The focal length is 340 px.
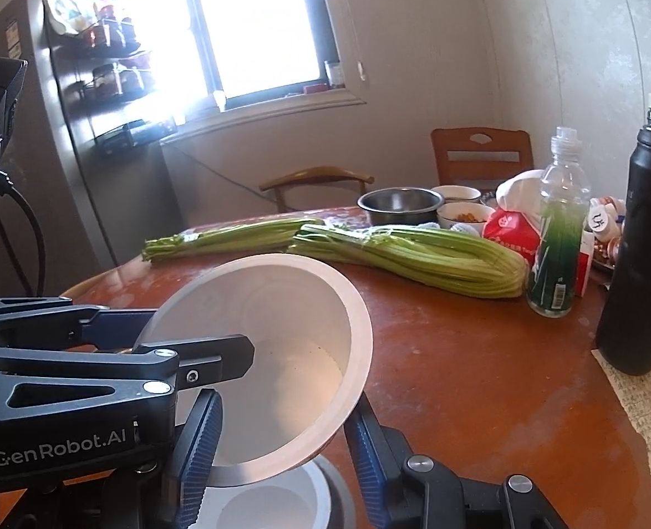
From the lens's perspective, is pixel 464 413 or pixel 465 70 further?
pixel 465 70

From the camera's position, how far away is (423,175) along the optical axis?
143.8 centimetres

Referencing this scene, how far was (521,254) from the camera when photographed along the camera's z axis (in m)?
0.445

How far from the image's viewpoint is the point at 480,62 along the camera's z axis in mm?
1201

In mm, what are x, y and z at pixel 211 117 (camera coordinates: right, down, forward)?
(-477, -661, 1353)

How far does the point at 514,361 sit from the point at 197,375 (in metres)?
0.339

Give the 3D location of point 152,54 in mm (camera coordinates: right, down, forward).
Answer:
(-646, -871, 1053)

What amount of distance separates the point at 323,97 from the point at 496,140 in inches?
27.98

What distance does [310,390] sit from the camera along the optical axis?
151mm

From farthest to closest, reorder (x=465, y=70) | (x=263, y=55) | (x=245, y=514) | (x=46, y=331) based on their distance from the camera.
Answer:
(x=263, y=55)
(x=465, y=70)
(x=245, y=514)
(x=46, y=331)

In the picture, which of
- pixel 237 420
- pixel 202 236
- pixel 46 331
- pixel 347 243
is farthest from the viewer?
pixel 202 236

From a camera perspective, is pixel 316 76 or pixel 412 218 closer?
pixel 412 218

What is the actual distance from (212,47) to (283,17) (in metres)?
0.352

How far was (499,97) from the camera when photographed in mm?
1250

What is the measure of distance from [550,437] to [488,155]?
1214mm

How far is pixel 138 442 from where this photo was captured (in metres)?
0.063

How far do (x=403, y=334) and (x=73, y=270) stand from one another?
1.103 m

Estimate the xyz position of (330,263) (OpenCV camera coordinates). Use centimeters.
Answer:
(0.9, -0.1, 58.2)

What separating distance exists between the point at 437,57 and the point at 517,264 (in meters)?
1.224

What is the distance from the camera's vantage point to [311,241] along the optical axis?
1.937 feet

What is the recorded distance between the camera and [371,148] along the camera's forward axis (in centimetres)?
140.6

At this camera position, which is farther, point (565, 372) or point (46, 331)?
point (565, 372)

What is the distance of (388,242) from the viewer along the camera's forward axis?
0.501 meters
